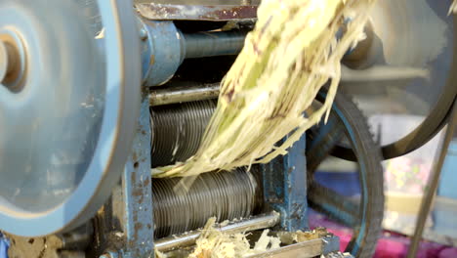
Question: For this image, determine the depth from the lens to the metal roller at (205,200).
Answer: 110.0 cm

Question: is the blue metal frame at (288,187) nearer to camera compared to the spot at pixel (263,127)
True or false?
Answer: False

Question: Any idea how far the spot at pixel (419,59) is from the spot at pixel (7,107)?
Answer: 58.6 cm

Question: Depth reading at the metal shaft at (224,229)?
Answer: 108.9 cm

